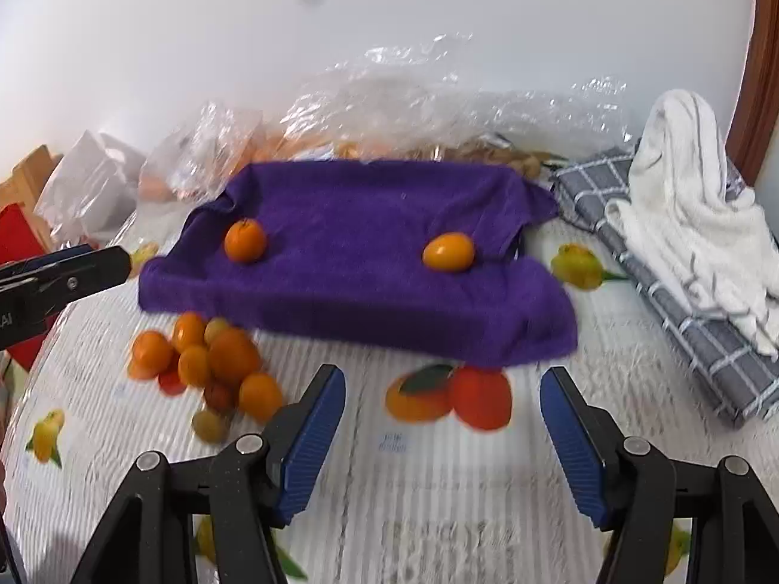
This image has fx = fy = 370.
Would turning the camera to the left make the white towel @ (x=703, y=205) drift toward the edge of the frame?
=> yes
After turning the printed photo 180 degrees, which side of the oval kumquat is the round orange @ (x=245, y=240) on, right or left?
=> right
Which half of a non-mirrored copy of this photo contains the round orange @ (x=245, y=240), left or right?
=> left
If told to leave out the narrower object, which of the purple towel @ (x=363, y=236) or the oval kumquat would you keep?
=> the purple towel
